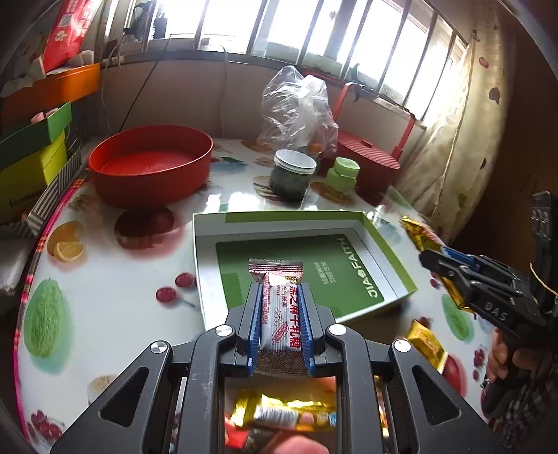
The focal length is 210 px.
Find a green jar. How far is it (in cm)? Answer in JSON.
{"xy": [341, 175], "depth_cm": 38.9}
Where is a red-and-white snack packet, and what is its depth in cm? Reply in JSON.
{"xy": [279, 355], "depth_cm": 8.6}
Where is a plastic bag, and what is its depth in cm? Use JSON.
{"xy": [299, 122], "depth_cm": 37.4}
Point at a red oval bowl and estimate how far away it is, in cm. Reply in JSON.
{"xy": [146, 166], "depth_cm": 32.0}
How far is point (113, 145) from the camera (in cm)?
29.0
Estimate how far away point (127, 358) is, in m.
0.128
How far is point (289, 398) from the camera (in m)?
0.144
